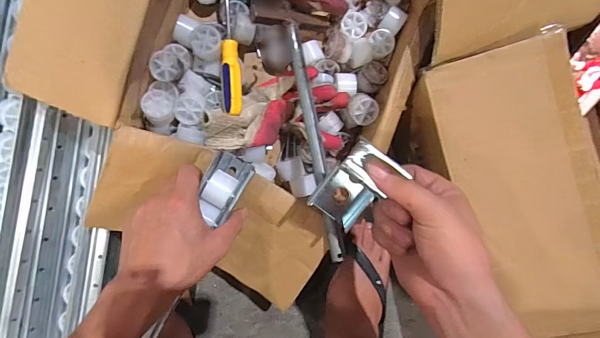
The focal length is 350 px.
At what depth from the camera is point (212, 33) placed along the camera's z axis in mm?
421

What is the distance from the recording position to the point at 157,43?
1.362ft

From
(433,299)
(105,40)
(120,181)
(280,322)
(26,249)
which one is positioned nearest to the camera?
(433,299)

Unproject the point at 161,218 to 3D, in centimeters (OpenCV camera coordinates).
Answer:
(-12.6, 4.5, 32.3)

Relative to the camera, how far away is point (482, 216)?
14.80 inches

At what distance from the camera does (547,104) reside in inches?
14.09

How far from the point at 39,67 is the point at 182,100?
13.6 centimetres

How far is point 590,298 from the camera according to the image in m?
0.356

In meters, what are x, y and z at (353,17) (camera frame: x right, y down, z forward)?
(0.072, -0.204, 0.473)

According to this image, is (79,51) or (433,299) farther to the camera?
(79,51)

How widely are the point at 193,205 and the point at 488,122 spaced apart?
1.039 feet

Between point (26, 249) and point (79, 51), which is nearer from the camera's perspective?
point (79, 51)

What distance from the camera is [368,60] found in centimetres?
47.2

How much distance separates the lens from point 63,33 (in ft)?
1.120

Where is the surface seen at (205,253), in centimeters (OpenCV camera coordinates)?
(-8.8, 7.9, 33.0)

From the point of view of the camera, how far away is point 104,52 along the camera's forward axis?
13.13 inches

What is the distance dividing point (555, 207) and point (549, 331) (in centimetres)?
13.0

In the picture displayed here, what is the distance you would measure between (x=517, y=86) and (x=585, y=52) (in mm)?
140

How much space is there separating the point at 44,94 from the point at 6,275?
8.47 inches

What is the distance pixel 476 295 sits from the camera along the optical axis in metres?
0.238

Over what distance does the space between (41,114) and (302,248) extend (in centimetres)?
32.2

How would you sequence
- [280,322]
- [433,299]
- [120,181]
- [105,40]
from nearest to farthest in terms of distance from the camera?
[433,299] → [105,40] → [120,181] → [280,322]

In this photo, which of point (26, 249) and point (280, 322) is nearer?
point (26, 249)
